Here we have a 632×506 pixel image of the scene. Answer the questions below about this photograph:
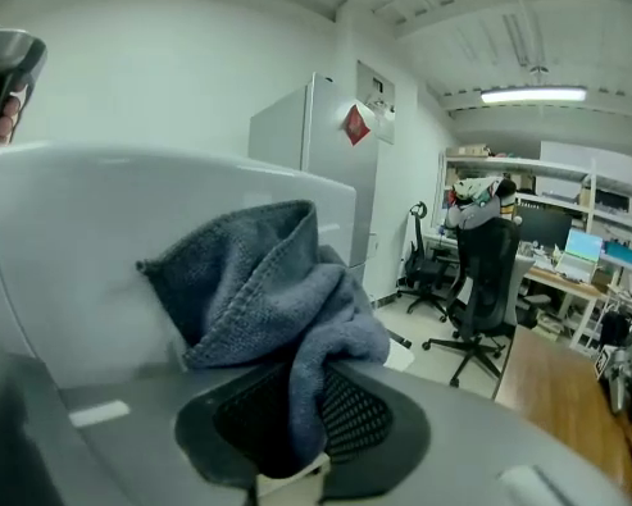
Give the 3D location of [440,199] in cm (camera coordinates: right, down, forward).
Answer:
(178.9, -78.1, 248.1)

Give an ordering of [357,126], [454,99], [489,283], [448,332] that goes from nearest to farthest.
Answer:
[357,126] → [489,283] → [448,332] → [454,99]

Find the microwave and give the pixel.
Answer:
[95,240]

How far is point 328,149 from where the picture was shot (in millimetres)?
725

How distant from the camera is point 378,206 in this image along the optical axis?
1540 millimetres

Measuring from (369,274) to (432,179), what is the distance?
178.1 centimetres

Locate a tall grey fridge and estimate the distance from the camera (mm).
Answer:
(313, 156), 685 mm

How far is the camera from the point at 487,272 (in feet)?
2.93

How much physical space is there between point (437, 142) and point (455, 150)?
27.7cm

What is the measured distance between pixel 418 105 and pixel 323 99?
2114 mm

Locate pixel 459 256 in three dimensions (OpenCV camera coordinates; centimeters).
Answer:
(97.0, 2.1, 114.3)

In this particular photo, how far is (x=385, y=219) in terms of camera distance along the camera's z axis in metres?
1.64

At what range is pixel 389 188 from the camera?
1.58m

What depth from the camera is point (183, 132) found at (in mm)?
872

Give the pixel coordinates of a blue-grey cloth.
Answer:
[268,285]

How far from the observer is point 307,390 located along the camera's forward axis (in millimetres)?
86

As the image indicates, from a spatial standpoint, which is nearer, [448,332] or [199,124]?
[199,124]

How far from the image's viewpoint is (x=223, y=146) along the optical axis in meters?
1.02

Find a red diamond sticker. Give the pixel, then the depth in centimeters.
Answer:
(355, 124), 76.4 centimeters

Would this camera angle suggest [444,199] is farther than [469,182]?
Yes

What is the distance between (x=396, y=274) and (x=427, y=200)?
46.45 inches
